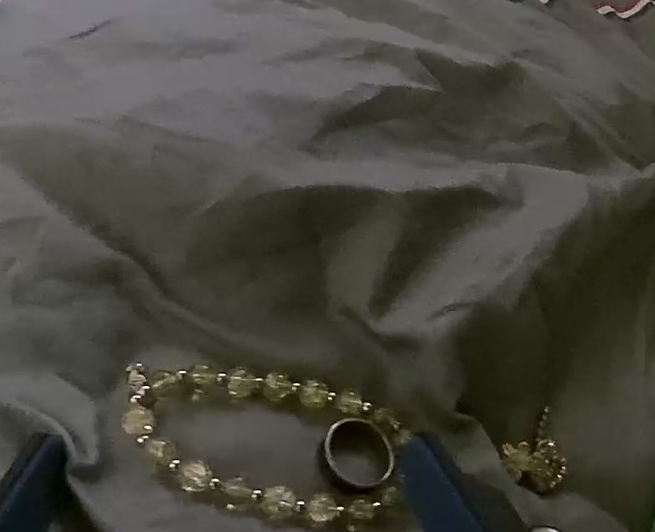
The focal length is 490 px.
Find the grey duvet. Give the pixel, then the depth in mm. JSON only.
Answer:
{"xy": [162, 167], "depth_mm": 138}

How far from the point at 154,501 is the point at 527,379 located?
0.359 ft

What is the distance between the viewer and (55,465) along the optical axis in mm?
89

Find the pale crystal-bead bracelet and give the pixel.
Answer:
(242,447)

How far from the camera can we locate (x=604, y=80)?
0.892ft

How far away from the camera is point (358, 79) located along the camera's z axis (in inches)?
7.54

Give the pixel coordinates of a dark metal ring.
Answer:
(359, 456)

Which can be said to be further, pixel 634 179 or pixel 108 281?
pixel 634 179

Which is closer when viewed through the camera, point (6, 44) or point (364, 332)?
point (364, 332)

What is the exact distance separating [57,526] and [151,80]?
160mm

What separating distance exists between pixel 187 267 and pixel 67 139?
0.193 ft

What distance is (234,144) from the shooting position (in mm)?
147

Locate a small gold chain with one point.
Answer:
[533, 459]

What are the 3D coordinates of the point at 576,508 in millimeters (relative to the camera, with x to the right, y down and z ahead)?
(80, 70, 124)

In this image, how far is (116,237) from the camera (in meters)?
0.132

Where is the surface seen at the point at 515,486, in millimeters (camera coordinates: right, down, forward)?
(54, 57, 118)

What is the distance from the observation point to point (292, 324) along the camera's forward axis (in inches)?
5.35

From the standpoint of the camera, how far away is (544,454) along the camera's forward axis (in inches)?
5.25

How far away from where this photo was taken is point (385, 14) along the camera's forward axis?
0.806 feet

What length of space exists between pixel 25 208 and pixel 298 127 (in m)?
0.092

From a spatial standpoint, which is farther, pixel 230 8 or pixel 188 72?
pixel 230 8
